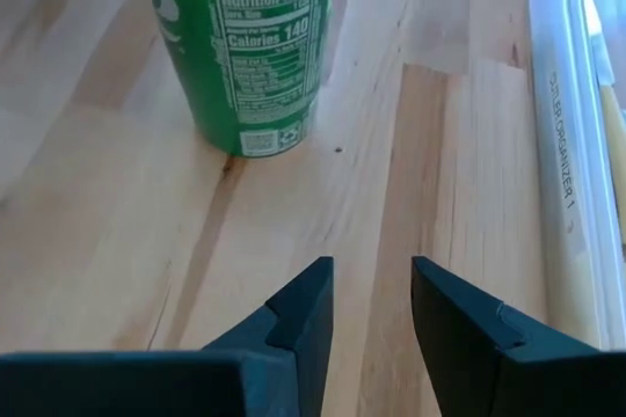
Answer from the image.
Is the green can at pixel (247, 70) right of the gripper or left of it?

left

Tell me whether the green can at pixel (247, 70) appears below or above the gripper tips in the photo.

above

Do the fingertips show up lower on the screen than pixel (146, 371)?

no

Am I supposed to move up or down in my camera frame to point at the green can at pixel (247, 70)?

up

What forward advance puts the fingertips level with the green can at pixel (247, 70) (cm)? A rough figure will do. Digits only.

5

